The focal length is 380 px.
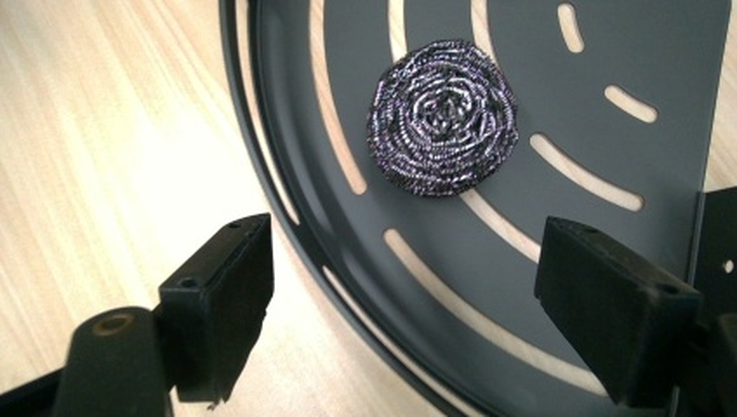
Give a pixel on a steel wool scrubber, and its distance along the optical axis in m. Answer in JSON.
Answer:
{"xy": [444, 115], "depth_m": 0.139}

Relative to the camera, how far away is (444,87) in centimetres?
14.1

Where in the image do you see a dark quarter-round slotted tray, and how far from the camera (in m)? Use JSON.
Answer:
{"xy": [642, 59], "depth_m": 0.173}

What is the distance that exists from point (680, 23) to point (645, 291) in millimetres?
176

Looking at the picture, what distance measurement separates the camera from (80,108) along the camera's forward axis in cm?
19.9

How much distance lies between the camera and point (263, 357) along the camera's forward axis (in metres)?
0.179

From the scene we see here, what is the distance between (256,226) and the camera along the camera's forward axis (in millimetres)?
90

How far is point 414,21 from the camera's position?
18.5cm

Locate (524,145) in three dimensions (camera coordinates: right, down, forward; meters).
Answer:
(0.073, -0.029, 0.175)

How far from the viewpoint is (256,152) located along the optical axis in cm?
17.9

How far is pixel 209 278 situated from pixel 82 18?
8.66 inches

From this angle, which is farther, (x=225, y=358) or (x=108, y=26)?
(x=108, y=26)

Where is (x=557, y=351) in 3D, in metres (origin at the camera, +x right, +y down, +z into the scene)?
(0.083, 0.063, 0.165)

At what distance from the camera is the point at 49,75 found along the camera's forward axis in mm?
203

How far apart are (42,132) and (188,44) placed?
0.092 meters

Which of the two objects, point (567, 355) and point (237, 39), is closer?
point (567, 355)

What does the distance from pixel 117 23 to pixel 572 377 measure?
287 millimetres

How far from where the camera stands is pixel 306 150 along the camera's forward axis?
0.183 m

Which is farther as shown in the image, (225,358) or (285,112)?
(285,112)
